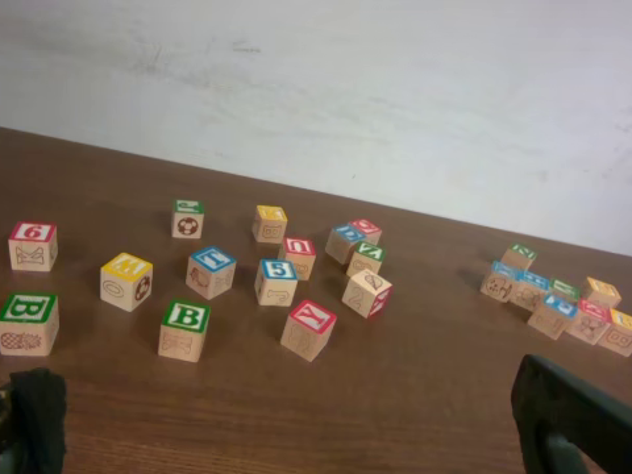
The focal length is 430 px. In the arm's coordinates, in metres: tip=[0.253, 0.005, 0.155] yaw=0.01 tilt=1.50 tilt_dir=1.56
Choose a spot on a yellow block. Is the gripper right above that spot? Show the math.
Yellow block: at (127, 267)
Spot straight below the gripper: below the picture
Error right in the picture ≈ -0.091 m
Error up in the picture ≈ 0.218 m
Picture right, in the arm's axes = (cos(yaw), sin(yaw)) = (cos(0.01), sin(0.01)) = (1.000, 0.010)
Picture up, in the arm's axes = (-sin(yaw), cos(yaw)) = (-0.010, 1.000)
Move = error right × picture right + error up × picture up = -0.091 × (1.000, 0.010) + 0.218 × (-0.010, 1.000) = (-0.093, 0.217) m
New position = tip + move = (0.253, 0.005) + (-0.093, 0.217) = (0.160, 0.222) m
Distance to move = √((-0.093)² + 0.217²) = 0.236 m
Lined up (within 0.02 m)? 0.236 ≥ 0.02, so no
